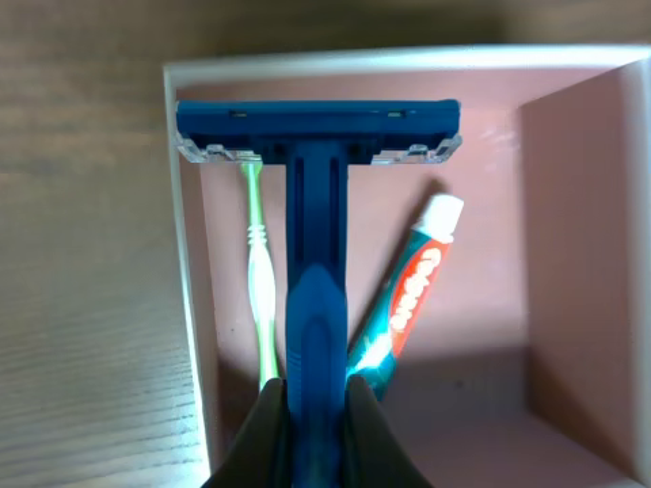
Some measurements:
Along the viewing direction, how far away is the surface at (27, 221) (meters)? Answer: 0.221 meters
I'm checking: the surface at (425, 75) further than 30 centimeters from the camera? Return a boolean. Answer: false
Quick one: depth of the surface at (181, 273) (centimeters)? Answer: 23.6 centimeters
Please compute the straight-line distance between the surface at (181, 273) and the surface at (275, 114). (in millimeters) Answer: 182 millimeters
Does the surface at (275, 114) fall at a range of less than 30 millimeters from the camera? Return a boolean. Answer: false
